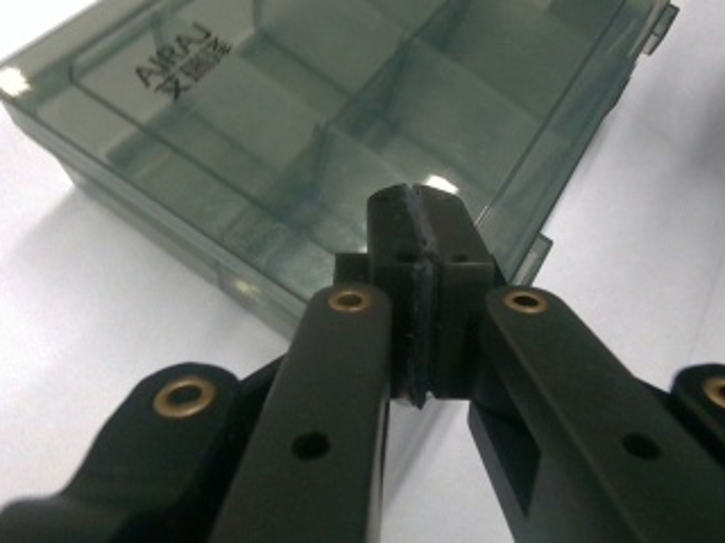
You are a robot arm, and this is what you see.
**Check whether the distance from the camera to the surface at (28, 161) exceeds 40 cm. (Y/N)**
N

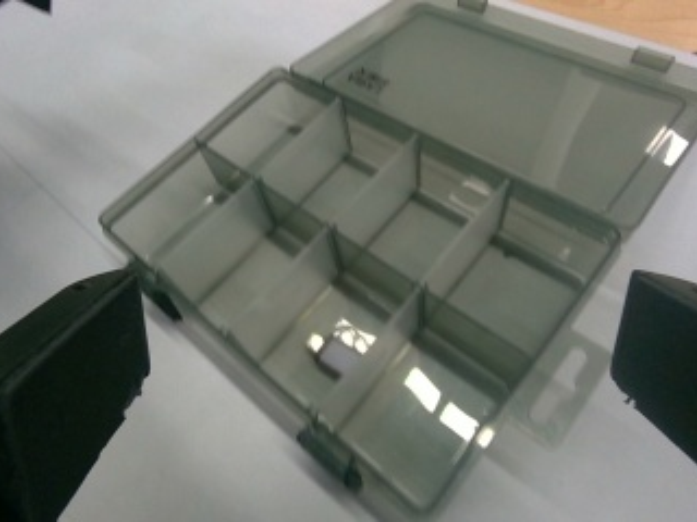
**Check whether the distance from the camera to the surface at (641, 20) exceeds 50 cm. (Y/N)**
N

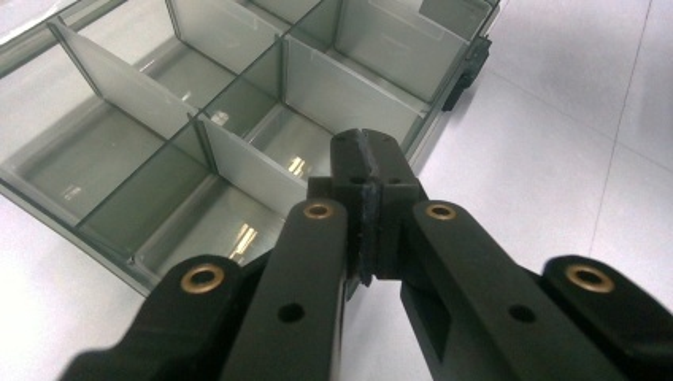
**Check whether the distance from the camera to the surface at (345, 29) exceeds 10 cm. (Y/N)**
Y

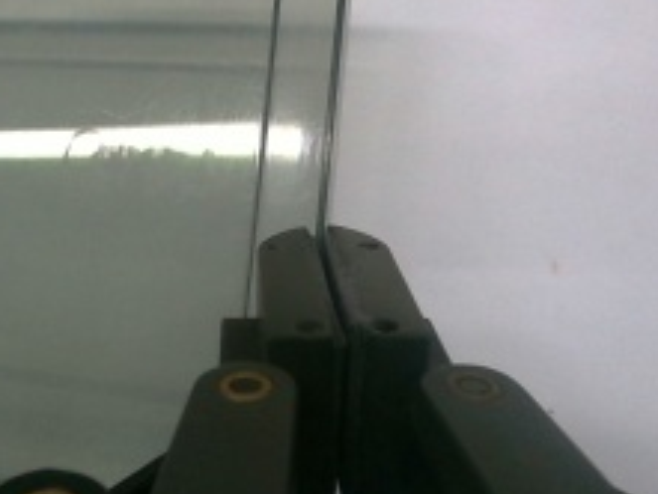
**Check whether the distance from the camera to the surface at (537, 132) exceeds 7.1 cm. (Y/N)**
Y

